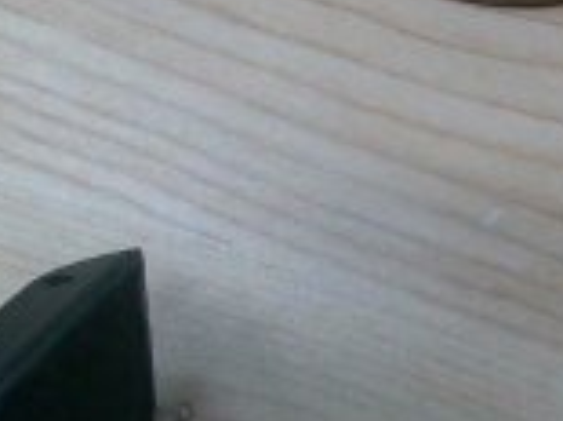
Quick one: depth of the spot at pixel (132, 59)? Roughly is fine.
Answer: 14 centimeters.
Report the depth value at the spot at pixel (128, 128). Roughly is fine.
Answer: 13 centimeters.
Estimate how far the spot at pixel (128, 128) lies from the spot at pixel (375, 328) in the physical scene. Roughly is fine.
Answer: 5 centimeters.
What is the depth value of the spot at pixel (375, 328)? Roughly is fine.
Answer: 11 centimeters.
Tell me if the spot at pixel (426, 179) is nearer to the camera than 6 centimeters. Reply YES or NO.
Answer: NO.
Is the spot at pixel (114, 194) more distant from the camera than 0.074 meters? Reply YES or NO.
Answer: YES.
